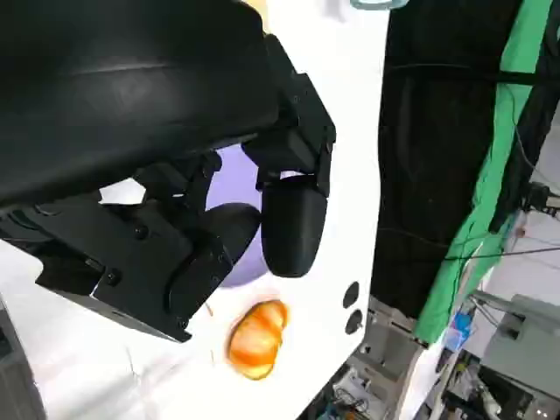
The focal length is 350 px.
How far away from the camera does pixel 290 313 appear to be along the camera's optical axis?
0.514 metres

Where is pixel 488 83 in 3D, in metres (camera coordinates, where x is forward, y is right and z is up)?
(0.720, 0.431, 0.271)

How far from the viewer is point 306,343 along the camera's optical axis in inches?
22.93

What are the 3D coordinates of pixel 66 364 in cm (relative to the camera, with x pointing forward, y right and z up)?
(27.4, -17.5, -12.4)

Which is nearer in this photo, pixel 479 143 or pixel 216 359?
pixel 216 359

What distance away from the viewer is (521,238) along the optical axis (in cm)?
151.6

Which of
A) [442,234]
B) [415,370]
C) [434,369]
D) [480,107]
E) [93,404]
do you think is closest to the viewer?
[93,404]

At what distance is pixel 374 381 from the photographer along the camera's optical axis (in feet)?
4.331

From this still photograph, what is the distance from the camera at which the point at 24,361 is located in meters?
0.253

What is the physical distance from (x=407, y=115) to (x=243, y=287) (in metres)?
0.637

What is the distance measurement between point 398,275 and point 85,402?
844 mm

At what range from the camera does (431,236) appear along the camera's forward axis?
2.901ft

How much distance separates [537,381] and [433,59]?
102.2cm

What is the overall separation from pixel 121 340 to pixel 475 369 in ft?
8.771

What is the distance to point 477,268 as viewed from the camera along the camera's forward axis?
1104mm

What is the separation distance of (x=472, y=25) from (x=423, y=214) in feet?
1.423

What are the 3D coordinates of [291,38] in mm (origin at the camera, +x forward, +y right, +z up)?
(358, 8, 181)

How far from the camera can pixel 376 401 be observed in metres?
2.304

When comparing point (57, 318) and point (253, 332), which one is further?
point (253, 332)

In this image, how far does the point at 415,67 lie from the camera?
0.792 metres

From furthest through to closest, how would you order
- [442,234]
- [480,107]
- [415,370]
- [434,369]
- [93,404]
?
[434,369], [415,370], [442,234], [480,107], [93,404]

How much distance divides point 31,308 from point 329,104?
0.369 metres
